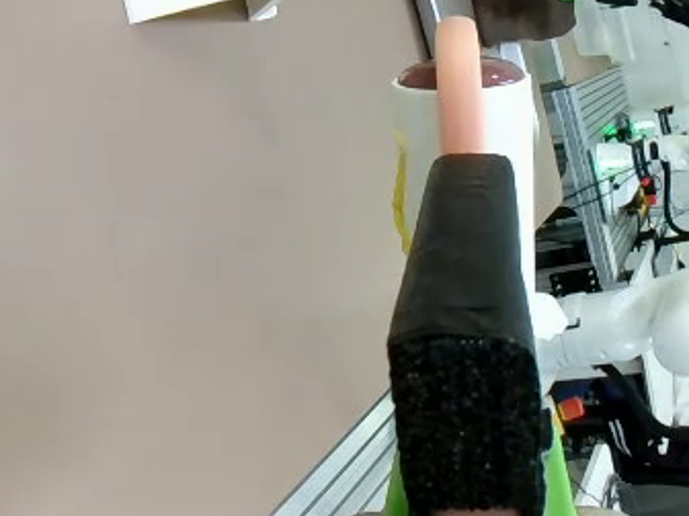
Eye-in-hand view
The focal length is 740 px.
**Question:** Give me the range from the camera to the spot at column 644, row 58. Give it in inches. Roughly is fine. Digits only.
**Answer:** 131

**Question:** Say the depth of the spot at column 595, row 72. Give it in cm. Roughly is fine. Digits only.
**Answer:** 233

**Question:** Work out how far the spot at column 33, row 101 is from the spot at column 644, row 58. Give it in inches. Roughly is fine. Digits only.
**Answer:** 138

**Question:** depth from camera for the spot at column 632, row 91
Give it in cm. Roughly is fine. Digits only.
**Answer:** 344

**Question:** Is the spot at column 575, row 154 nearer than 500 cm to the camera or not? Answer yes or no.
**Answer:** Yes

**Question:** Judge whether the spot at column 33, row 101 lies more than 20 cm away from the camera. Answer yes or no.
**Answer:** Yes

